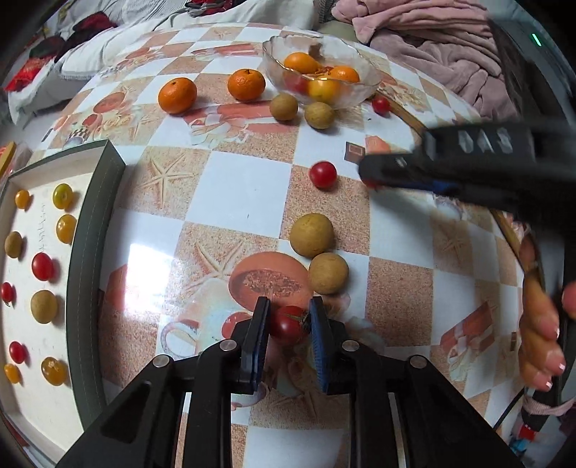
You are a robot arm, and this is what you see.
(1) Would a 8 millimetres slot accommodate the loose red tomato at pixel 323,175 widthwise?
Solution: No.
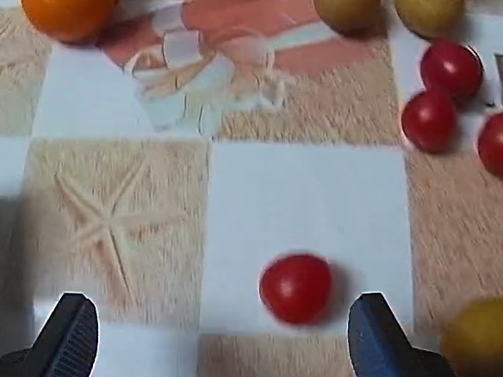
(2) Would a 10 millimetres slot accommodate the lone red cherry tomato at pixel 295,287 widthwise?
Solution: No.
